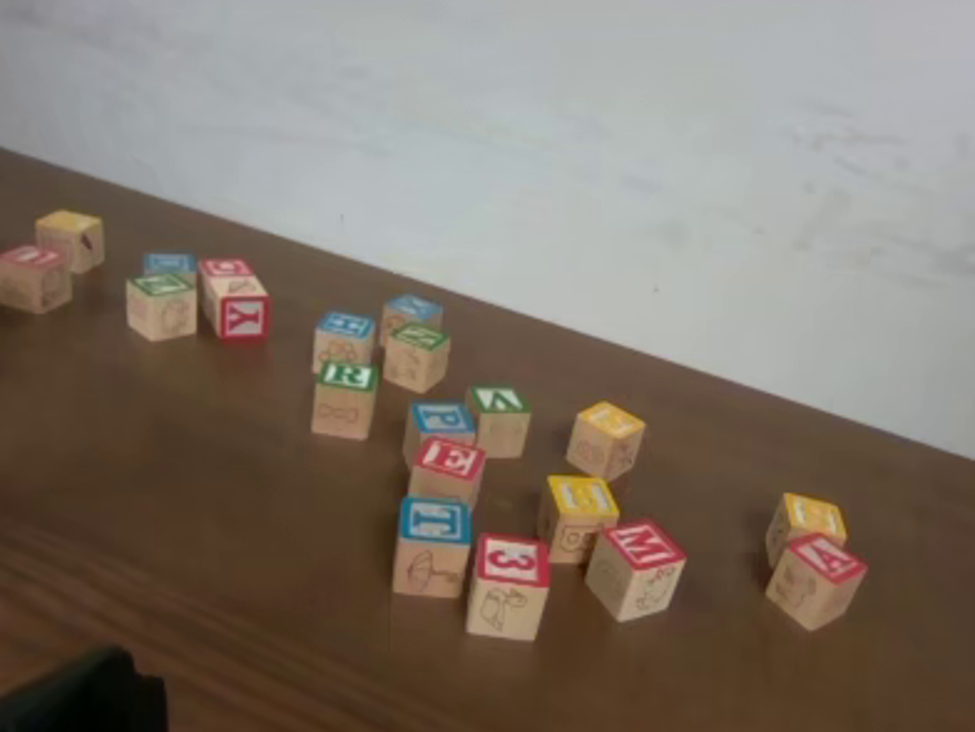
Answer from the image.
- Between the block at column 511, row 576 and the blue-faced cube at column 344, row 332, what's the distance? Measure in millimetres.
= 220
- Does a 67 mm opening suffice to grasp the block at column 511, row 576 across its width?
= yes
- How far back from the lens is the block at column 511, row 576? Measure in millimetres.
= 329
